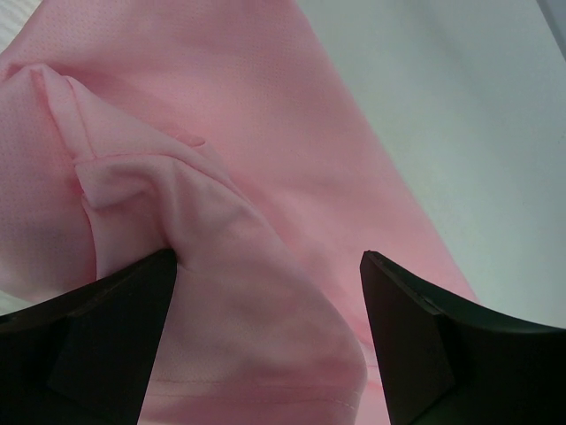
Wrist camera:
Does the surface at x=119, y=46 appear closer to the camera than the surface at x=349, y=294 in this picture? yes
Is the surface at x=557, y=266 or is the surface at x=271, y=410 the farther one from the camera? surface at x=557, y=266
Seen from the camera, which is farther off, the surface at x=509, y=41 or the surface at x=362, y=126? surface at x=509, y=41
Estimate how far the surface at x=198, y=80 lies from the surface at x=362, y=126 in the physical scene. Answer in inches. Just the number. 3.6
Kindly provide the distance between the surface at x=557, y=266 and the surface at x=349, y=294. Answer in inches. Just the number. 9.9
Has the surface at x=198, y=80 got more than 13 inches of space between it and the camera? no
